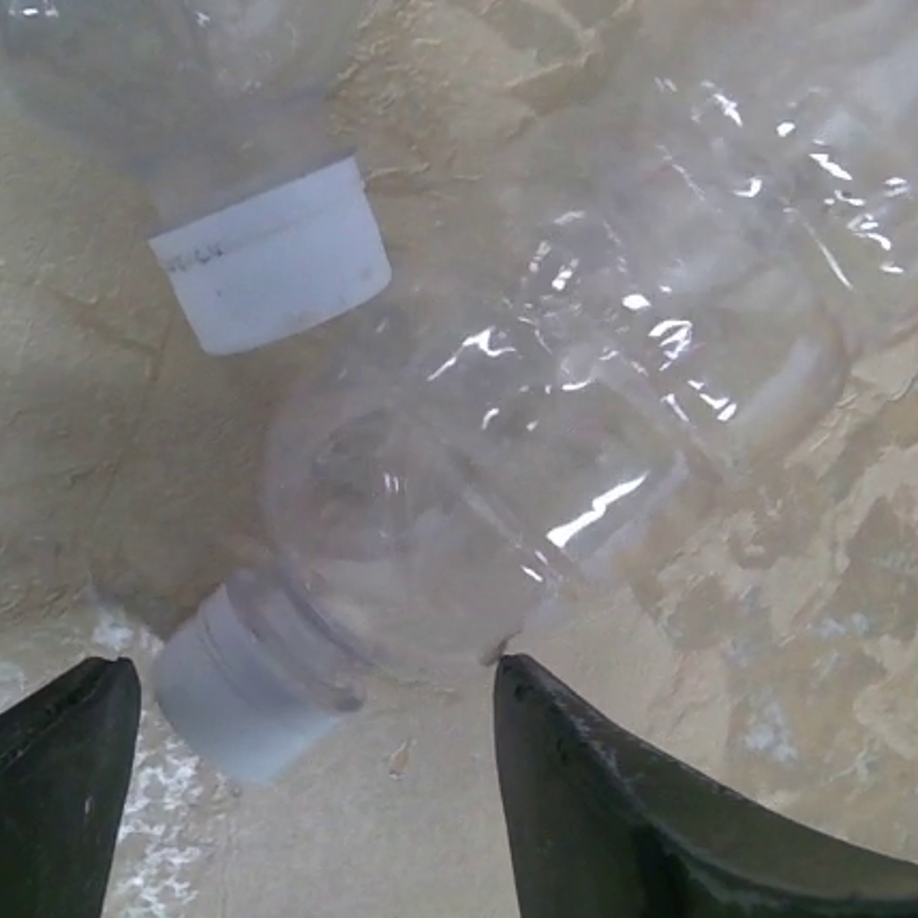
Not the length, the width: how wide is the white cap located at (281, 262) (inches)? My estimate is 0.7 inches.
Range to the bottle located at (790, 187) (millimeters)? It's 198 millimeters away.
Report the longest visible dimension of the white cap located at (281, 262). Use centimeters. I'd say 2.8 centimeters.
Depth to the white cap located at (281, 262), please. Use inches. Depth: 4.6 inches.
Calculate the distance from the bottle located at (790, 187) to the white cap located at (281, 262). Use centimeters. It comes to 13.7 centimeters.
